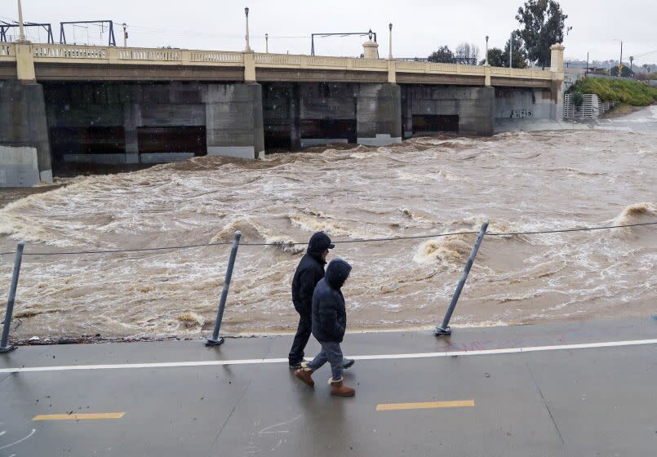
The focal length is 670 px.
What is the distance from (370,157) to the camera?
40.9 metres

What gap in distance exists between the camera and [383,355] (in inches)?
281

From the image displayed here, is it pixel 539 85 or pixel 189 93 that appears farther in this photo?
pixel 539 85

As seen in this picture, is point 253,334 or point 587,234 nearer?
point 253,334

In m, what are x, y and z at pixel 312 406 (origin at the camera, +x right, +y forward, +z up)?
(-0.15, 6.04, -1.60)

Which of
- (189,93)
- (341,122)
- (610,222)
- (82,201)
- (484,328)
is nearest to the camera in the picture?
(484,328)

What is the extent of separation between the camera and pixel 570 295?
11.4 meters

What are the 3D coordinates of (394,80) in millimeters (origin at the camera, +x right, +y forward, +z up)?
(4877, 49688, 10927)

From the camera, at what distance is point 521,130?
62375 mm

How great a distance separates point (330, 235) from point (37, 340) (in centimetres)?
1086

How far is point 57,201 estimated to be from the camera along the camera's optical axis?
2619cm

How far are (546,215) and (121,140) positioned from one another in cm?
3013

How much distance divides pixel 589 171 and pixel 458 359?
2791 cm

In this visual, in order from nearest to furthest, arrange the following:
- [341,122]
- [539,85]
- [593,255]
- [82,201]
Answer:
[593,255]
[82,201]
[341,122]
[539,85]

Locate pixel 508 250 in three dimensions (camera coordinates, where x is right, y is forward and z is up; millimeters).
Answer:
(4134, 15438, -496)

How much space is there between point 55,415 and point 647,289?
382 inches

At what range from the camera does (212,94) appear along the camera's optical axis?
133 feet

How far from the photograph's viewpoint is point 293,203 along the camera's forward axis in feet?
79.9

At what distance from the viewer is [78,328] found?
10.8 meters

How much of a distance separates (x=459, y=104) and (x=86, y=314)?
49.6 meters

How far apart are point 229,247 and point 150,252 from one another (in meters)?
1.96

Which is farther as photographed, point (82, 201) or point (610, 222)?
point (82, 201)

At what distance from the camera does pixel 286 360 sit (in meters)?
7.12
